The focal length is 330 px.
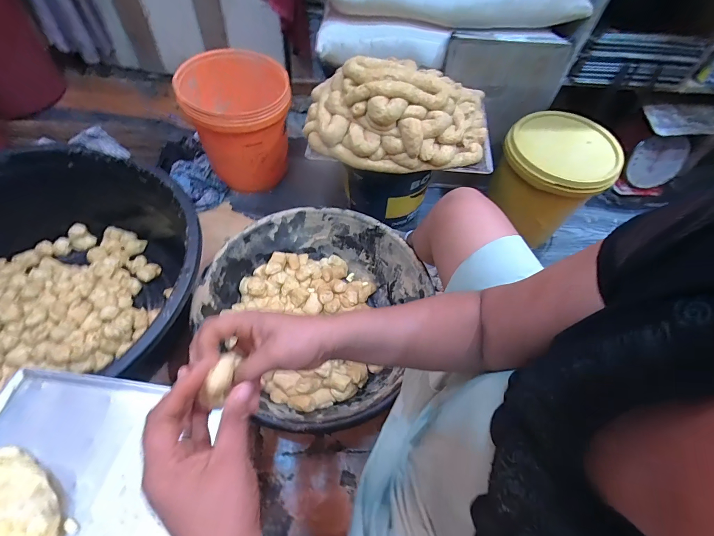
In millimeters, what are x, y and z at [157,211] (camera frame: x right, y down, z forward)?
(-545, -154, 891)

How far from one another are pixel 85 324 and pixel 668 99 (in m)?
1.706

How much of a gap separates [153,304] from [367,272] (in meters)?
0.599

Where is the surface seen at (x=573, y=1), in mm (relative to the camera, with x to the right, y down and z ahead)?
(518, -637, 779)

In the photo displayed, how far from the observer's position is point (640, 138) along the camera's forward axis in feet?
3.489

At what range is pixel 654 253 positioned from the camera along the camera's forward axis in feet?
0.716

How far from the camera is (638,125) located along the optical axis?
1.026m

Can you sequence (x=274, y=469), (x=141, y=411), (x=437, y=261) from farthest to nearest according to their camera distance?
(x=274, y=469), (x=437, y=261), (x=141, y=411)

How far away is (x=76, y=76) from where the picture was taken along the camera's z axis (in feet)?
4.232

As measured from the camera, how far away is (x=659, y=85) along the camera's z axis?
0.934m

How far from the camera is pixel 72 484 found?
42.4 cm

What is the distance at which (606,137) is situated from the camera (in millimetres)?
848

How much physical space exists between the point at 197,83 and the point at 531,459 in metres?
1.164

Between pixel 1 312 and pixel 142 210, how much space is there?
1.215ft

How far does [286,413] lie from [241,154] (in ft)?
2.473

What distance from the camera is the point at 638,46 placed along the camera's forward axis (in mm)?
846

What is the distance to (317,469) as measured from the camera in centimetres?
71.5

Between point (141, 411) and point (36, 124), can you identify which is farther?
point (36, 124)

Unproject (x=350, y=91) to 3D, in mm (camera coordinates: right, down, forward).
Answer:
(-14, -395, 730)

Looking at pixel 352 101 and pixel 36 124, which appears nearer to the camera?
pixel 352 101

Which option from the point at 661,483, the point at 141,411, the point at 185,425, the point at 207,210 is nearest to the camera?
the point at 661,483

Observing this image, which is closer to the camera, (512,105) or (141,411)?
(141,411)

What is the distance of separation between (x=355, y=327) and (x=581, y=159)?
0.897 meters
